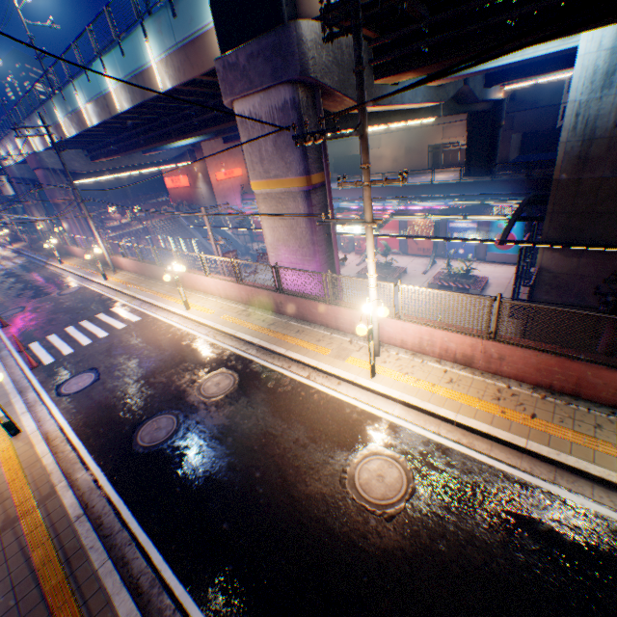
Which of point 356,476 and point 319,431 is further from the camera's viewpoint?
point 319,431

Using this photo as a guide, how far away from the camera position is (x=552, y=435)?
646cm

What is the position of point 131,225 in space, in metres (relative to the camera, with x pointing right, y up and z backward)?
(-22.87, 10.78, -39.88)

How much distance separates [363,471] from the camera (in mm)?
6605

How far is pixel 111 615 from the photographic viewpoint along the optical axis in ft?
16.1

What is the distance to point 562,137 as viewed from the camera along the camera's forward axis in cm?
1332

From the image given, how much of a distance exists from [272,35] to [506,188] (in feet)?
77.2

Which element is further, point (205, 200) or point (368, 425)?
point (205, 200)

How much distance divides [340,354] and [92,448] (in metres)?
7.46

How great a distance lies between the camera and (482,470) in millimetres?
6242

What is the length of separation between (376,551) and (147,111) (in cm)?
2310

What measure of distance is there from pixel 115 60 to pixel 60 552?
2087cm

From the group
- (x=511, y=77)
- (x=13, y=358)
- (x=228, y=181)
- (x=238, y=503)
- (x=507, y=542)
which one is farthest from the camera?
(x=228, y=181)

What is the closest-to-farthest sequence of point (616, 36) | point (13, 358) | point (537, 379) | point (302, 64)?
point (537, 379) → point (302, 64) → point (616, 36) → point (13, 358)

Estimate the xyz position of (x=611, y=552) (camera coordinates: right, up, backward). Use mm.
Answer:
(4745, -3825, -4828)

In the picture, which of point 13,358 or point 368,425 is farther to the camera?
point 13,358

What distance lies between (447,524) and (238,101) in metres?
13.8

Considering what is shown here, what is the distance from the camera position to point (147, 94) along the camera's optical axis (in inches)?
615

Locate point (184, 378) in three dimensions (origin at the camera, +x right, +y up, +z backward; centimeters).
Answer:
(-421, -238, -1048)

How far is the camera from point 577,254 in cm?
1478

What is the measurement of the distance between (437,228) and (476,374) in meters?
23.9

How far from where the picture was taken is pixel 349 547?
543 cm

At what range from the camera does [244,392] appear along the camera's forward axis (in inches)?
369
